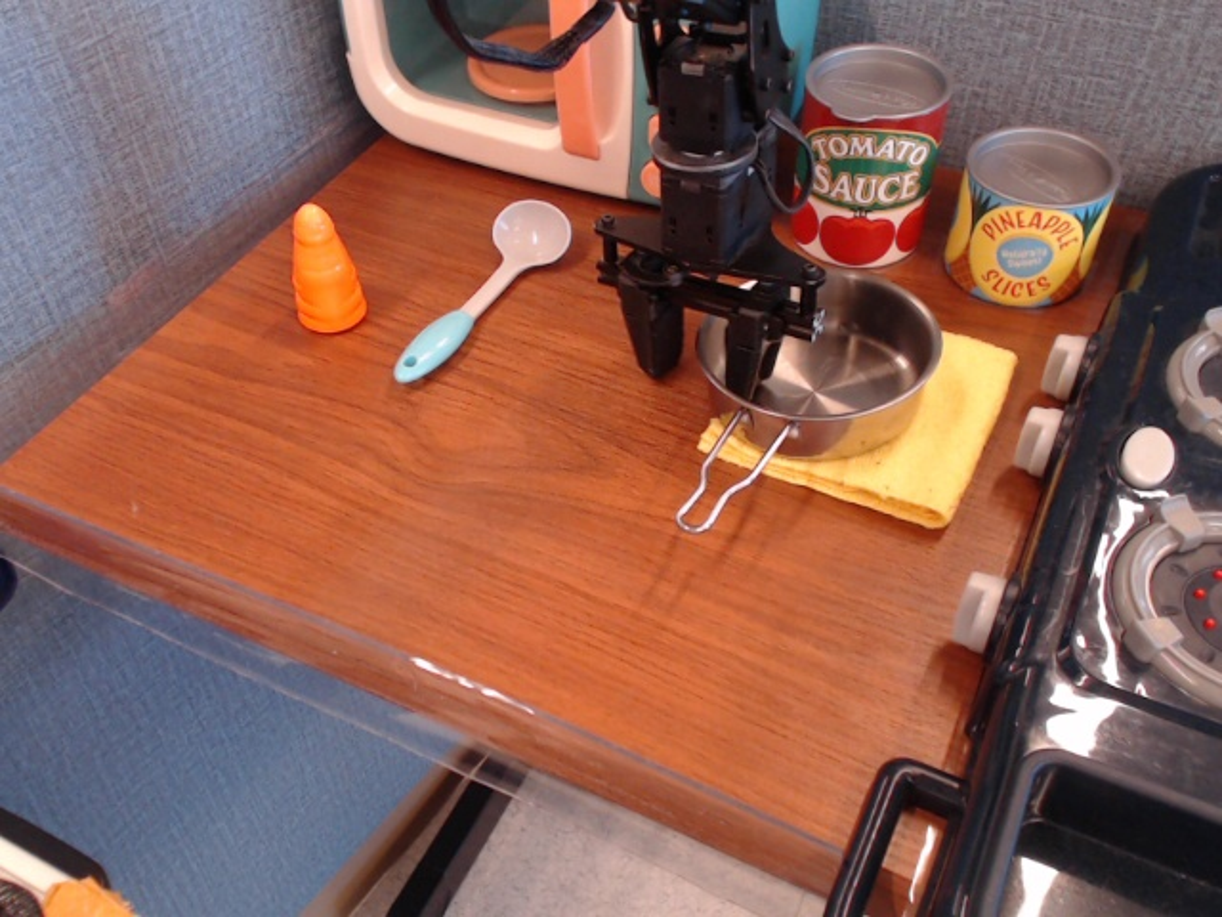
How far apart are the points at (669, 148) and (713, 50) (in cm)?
3.8
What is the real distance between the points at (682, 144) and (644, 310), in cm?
7.9
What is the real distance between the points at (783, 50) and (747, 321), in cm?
10.2
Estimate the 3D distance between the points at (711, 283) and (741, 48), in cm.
9.7
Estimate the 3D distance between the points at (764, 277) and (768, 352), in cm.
5.2
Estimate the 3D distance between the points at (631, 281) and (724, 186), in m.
0.065
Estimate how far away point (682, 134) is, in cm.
42.6
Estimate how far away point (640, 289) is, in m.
0.479
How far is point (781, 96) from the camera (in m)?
0.436
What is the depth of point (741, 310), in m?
0.458
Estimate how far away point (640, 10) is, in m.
0.402
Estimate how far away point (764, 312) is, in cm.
45.5
